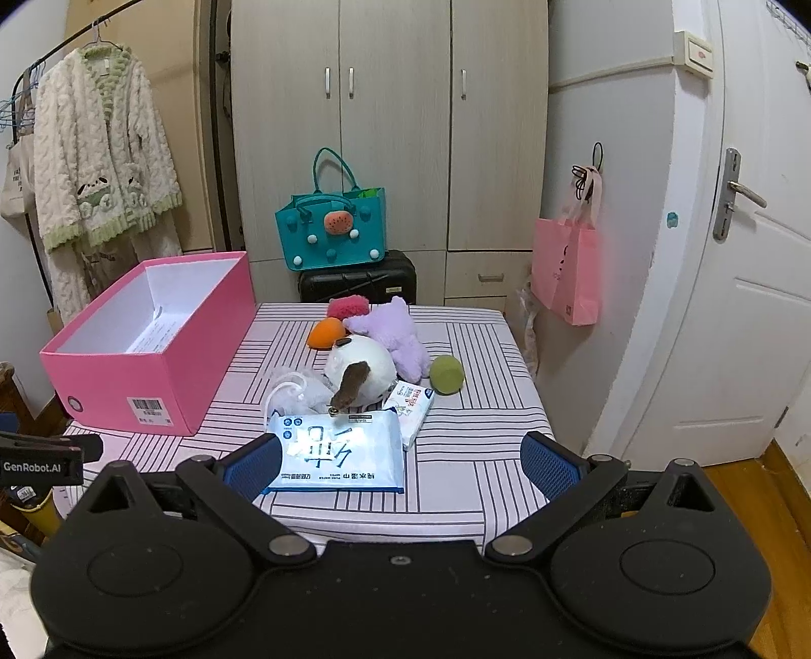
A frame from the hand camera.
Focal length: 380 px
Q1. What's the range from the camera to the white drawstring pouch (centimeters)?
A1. 37.0

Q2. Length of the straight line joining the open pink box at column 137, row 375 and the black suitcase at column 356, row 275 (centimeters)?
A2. 82.6

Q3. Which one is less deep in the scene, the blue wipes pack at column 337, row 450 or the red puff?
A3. blue wipes pack

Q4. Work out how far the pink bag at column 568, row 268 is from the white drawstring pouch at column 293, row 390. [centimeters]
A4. 84.9

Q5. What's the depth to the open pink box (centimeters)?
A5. 30.7

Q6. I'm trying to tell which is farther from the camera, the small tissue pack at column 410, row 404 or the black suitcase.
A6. black suitcase

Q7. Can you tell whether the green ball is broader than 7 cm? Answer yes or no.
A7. No

